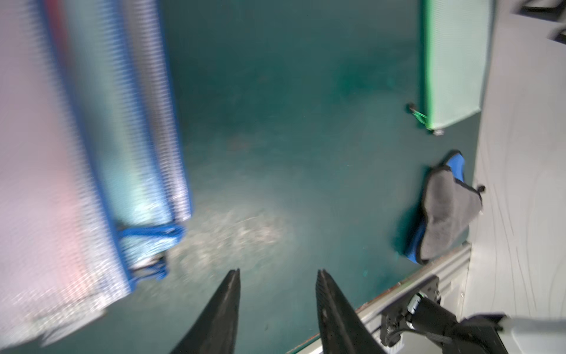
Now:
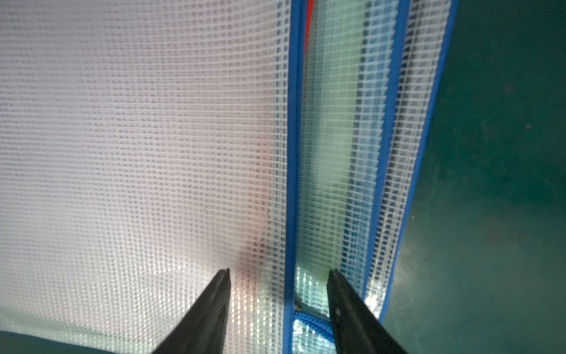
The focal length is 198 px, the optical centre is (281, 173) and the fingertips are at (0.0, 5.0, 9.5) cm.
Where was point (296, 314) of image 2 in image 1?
[125, 232]
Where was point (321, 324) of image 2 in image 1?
[155, 229]
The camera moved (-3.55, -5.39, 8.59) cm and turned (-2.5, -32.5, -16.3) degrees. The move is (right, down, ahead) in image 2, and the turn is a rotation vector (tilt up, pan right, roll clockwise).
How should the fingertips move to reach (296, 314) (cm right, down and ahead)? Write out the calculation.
Same point in image 1: (125, 232)
Lens distortion: small
Without the rotation = (125, 232) rotated by (2.5, 32.5, 16.3) degrees = (254, 189)
Shift in y = 189 - 314 = -125 px
Pixels from centre = 189 - 173 = 16 px
Depth = (focal length × move down - pixels from centre × move ahead) / shift = (198 × (-5.39) - 16 × 8.59) / (-125) = (-1067.22 - 137.44) / (-125) = -1204.66 / (-125) = 9.6 cm
Right of the camera ≈ 0.8 cm
Down from the camera ≈ 6.4 cm
Offset = (right, down, depth) - fingertips = (0.8, 6.4, 9.6) - (0.0, 5.0, 9.5) = (0.8, 1.4, 0.1) cm
Between the fingers? maybe
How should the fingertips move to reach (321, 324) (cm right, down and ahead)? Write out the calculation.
Same point in image 1: (155, 229)
Lens distortion: small
Without the rotation = (155, 229) rotated by (2.5, 32.5, 16.3) degrees = (273, 195)
Shift in y = 195 - 324 = -129 px
Pixels from centre = 195 - 173 = 22 px
Depth = (focal length × move down - pixels from centre × move ahead) / shift = (198 × (-5.39) - 22 × 8.59) / (-129) = (-1067.22 - 188.98) / (-129) = -1256.2 / (-129) = 9.7 cm
Right of the camera ≈ 2.0 cm
Down from the camera ≈ 6.9 cm
Offset = (right, down, depth) - fingertips = (2.0, 6.9, 9.7) - (0.0, 5.0, 9.5) = (2.0, 1.9, 0.2) cm
Between the fingers? no
